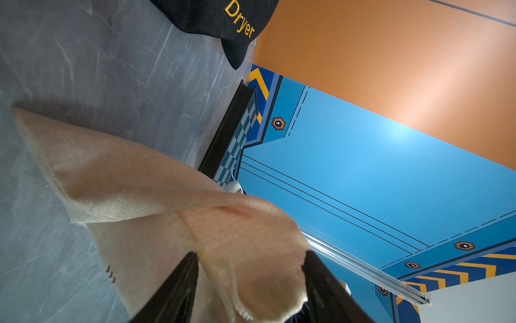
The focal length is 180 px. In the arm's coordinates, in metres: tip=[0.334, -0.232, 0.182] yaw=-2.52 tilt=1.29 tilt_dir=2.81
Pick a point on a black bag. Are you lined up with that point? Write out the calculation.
Black bag: pixel (223, 16)
Going straight down, the gripper lands at: (38, 139)
Gap right in the picture ≈ 0.157 m
Gap up in the picture ≈ -0.037 m (as if seen from straight overhead; perspective puts the point's pixel above the landing spot)
Picture right, in the arm's axes = (cos(yaw), sin(yaw)) = (cos(-2.52), sin(-2.52)) = (-0.813, -0.582)
Picture up, in the arm's axes = (-sin(yaw), cos(yaw)) = (0.582, -0.813)
Move = gap right * picture right + gap up * picture up = 0.157 * (-0.813, -0.582) + (-0.037) * (0.582, -0.813) = (-0.149, -0.061) m
Target = tip + move = (0.334, -0.232) + (-0.149, -0.061) = (0.185, -0.293) m
Distance to move = sqrt((-0.149)^2 + (-0.061)^2) = 0.161 m
Lined up (within 0.02 m)? 0.161 >= 0.02, so no
